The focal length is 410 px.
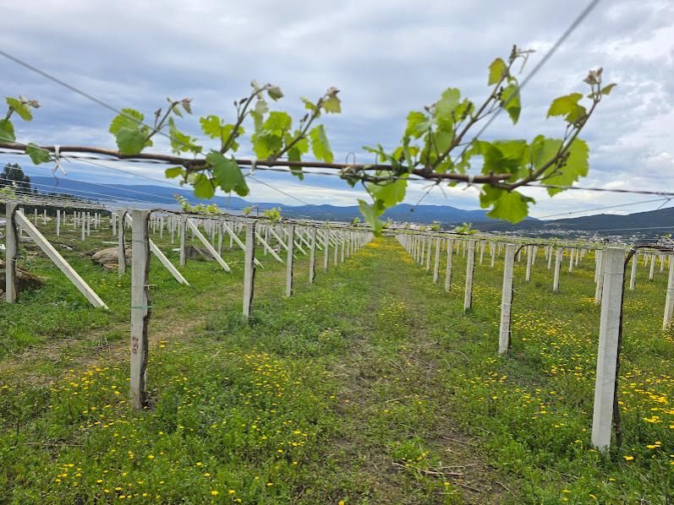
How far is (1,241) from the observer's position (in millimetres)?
22156

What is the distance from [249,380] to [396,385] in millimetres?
2420

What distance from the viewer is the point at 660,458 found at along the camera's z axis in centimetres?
468

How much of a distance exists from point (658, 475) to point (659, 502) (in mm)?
556

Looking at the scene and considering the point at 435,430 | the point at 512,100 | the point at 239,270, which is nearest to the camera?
the point at 512,100

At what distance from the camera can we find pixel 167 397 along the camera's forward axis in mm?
5527

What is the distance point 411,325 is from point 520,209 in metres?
9.69

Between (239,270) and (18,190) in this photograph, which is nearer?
(239,270)

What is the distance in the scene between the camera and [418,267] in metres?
28.2

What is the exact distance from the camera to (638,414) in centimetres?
555

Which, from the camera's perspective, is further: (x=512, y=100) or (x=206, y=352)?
(x=206, y=352)

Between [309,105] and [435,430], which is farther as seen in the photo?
[435,430]

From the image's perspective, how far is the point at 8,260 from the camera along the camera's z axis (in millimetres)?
9758

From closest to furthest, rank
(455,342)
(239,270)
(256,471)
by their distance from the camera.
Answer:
(256,471), (455,342), (239,270)

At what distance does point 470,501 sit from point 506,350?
5097 millimetres

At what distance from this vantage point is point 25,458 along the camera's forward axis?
4.15 metres

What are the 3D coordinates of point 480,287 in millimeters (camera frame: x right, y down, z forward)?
(6143, 1500, 17703)

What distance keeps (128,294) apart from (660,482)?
1190 cm

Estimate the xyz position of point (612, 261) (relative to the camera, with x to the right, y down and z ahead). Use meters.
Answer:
(3.38, 0.11, 5.08)

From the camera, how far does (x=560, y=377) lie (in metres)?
7.40

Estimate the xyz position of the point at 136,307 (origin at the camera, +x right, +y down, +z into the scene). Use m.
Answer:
(-2.62, 0.72, 5.42)

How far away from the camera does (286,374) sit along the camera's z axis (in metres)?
6.63

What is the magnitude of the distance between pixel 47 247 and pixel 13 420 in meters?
7.03
